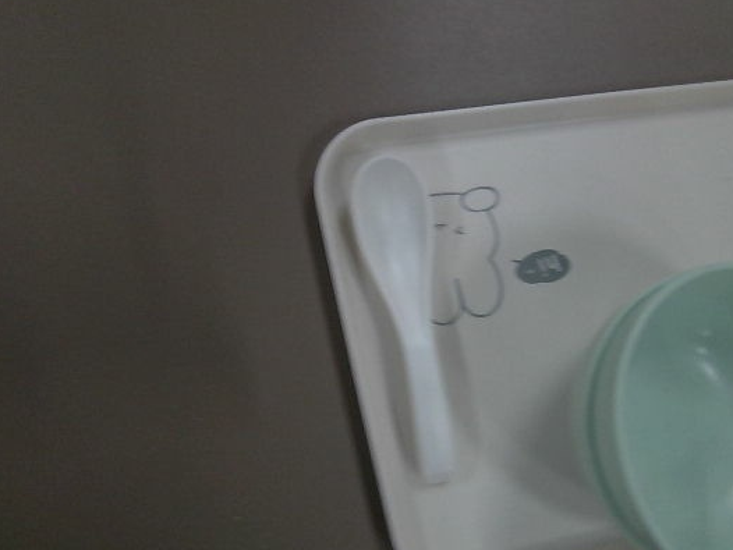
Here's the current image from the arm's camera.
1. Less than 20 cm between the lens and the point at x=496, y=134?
Nope
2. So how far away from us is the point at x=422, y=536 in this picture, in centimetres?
Approximately 29.2 cm
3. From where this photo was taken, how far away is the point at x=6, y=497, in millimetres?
Approximately 275 mm
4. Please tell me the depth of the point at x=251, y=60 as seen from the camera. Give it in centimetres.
Approximately 31.6 cm
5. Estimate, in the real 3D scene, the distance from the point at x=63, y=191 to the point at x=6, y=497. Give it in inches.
Approximately 5.3 in
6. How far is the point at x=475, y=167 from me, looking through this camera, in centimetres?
Approximately 32.2 cm
